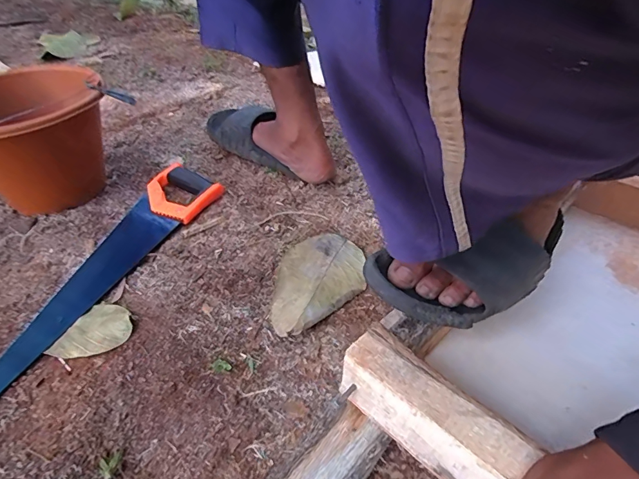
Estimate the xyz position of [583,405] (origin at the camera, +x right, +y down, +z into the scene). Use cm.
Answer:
(23.7, 15.0, 39.3)

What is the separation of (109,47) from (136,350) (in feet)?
4.258

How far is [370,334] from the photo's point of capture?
354mm

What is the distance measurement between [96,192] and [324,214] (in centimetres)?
39.6

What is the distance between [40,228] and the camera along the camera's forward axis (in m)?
0.592

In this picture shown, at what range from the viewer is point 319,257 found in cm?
55.4

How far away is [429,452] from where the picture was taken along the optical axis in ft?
1.045

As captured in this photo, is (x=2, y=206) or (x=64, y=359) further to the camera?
(x=2, y=206)

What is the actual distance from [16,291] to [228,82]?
2.567 feet

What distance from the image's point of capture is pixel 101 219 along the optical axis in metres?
0.612

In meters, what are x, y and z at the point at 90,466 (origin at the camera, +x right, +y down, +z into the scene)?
(-0.207, 0.206, 0.349)

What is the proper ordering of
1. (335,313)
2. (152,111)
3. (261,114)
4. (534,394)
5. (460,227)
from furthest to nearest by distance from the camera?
(152,111), (261,114), (335,313), (534,394), (460,227)

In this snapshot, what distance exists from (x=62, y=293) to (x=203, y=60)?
950 millimetres

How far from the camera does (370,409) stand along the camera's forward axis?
35.3cm

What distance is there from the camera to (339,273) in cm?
53.5

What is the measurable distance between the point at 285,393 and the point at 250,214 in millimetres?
303

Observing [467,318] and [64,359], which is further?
[64,359]

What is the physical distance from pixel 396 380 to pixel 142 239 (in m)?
0.416

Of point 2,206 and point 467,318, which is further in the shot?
point 2,206

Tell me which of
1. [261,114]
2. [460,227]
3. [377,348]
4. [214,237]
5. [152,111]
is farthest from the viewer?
[152,111]

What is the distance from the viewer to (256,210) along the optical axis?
0.638 m

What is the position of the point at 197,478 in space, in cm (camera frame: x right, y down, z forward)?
(-10.7, 20.9, 34.6)

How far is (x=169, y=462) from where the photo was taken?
354 millimetres
